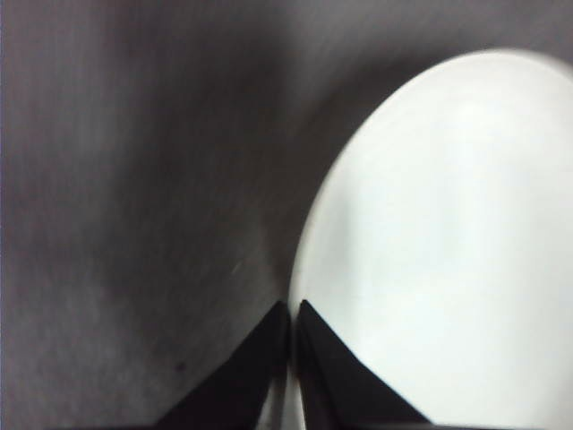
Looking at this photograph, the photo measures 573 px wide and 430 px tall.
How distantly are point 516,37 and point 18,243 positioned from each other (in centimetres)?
25.8

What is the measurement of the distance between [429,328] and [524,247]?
0.063 meters

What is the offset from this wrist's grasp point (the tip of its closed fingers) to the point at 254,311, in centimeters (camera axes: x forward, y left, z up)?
(6.3, 1.9, -1.4)

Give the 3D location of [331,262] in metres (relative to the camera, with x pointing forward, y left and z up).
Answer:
(0.133, -0.013, -0.016)

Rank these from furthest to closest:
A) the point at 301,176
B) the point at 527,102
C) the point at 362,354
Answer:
the point at 301,176 > the point at 527,102 > the point at 362,354

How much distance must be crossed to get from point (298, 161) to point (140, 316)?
3.90 inches

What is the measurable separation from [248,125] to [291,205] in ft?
0.138

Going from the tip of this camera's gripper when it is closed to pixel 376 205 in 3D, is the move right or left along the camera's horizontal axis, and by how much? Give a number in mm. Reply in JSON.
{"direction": "right", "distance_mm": 28}

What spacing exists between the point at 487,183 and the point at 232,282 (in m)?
0.117

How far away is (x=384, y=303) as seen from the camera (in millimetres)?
144

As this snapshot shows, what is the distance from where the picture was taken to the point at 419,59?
205 mm

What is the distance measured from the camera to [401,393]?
0.478 ft

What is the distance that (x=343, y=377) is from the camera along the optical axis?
7.9cm

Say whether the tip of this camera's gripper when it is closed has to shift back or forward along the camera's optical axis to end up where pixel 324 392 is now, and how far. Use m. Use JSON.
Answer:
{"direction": "back", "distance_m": 0.046}

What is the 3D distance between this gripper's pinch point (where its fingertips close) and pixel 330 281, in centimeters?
1.7

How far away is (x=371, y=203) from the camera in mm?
140

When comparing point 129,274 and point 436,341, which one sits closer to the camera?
point 436,341

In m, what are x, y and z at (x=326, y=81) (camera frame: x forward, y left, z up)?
(0.196, -0.016, 0.065)

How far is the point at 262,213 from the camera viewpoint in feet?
0.617

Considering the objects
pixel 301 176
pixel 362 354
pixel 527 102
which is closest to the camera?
pixel 362 354

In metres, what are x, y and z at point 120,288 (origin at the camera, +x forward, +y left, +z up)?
(0.177, 0.075, -0.031)

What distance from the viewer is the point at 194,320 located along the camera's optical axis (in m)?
0.181

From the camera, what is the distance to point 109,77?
180 millimetres

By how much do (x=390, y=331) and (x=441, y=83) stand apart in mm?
89

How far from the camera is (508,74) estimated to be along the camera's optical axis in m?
0.150

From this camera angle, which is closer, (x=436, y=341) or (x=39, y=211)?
(x=436, y=341)
